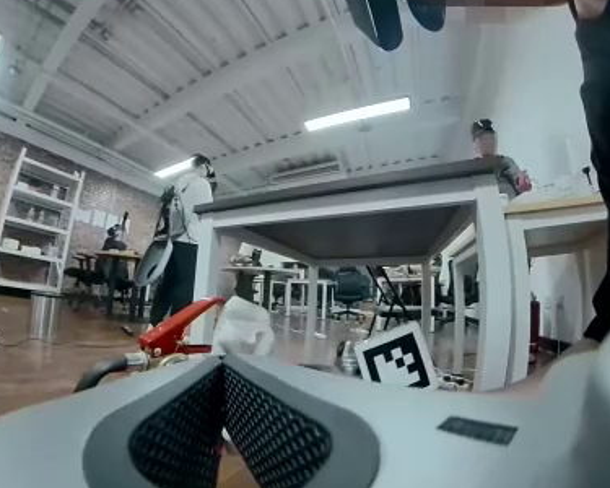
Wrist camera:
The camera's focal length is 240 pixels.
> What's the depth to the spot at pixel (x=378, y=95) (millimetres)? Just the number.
3194
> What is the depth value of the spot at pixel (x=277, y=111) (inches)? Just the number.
133.7
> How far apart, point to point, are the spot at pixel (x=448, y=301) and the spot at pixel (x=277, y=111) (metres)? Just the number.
3.978
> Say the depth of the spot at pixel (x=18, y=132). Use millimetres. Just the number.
1815
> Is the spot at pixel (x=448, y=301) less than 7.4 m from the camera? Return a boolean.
true
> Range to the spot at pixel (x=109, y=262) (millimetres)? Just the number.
2532
